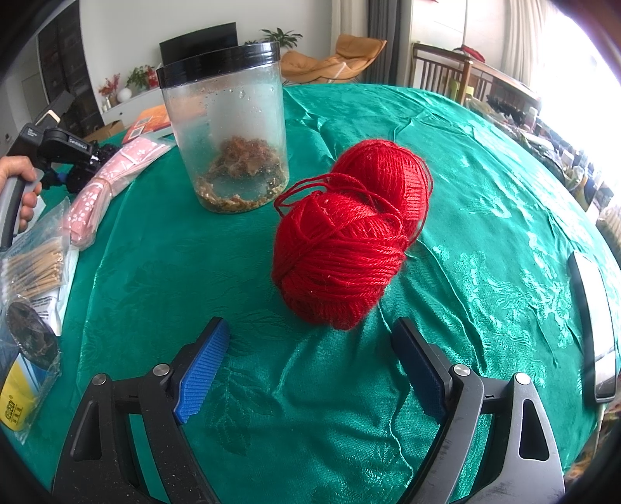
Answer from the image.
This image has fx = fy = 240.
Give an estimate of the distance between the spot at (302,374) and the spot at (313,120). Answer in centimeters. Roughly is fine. The spot at (302,374) and the spot at (313,120) sit about 30 centimetres from each other.
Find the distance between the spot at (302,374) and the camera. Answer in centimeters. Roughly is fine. The image puts the spot at (302,374) at a depth of 10 centimetres.
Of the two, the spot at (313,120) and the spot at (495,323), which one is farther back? Between the spot at (313,120) and the spot at (495,323), the one lying at greater depth is the spot at (313,120).
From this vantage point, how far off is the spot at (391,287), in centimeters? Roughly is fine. From the lens, the spot at (391,287) is about 13 centimetres away.
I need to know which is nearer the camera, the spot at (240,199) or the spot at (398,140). Of the spot at (240,199) and the spot at (398,140), the shallower in depth is the spot at (240,199).
